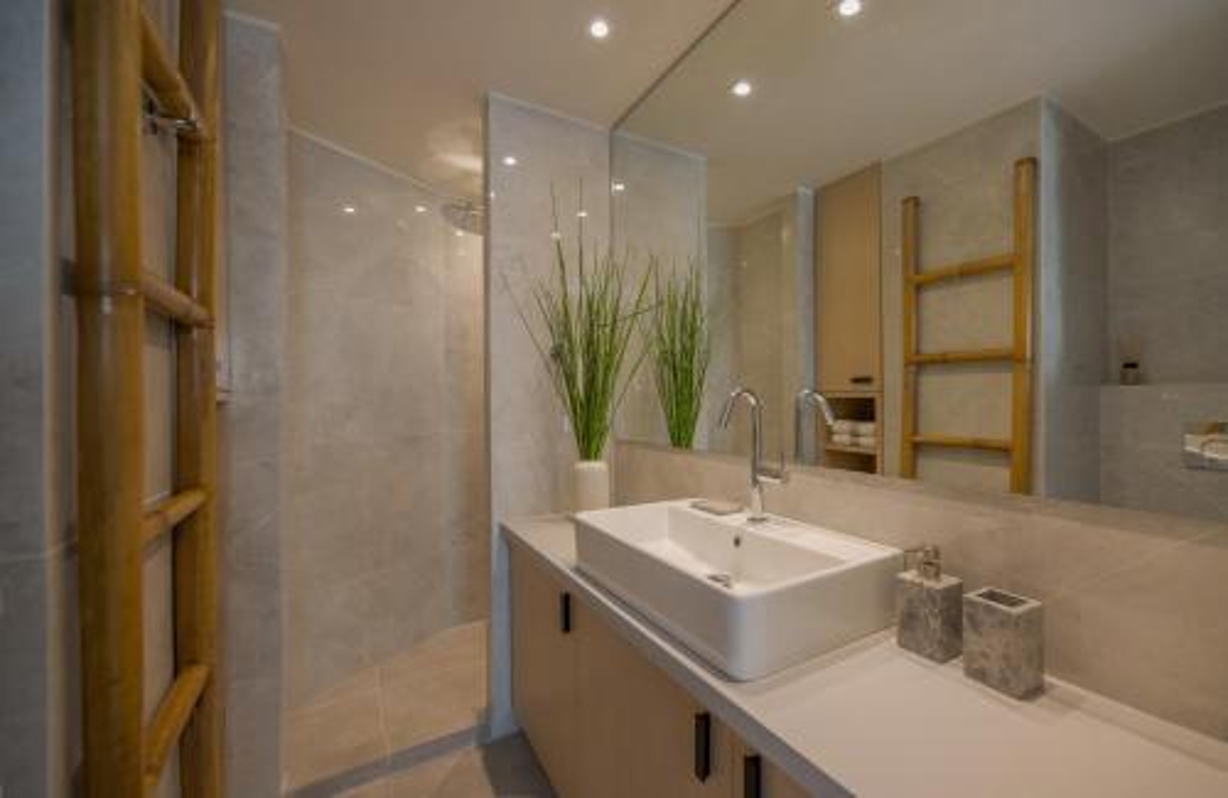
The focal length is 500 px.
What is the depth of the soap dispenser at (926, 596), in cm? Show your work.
Opposite edges: (933, 544), (930, 660)
Real size ≈ 19.4 cm
Size in pixels = √((933 − 930)² + (660 − 544)²) = 116 px
Depth = focal length × real size ÷ size in pixels = 500 × 19.4 ÷ 116 = 83.6 cm
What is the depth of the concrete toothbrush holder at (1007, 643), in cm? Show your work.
Opposite edges: (1003, 589), (1003, 693)
Real size ≈ 15.4 cm
Size in pixels = 693 − 589 = 104 px
Depth = focal length × real size ÷ size in pixels = 500 × 15.4 ÷ 104 = 74.0 cm
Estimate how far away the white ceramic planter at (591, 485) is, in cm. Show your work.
Opposite edges: (591, 460), (591, 510)
Real size ≈ 16.9 cm
Size in pixels = 510 − 460 = 50 px
Depth = focal length × real size ÷ size in pixels = 500 × 16.9 ÷ 50 = 169.0 cm
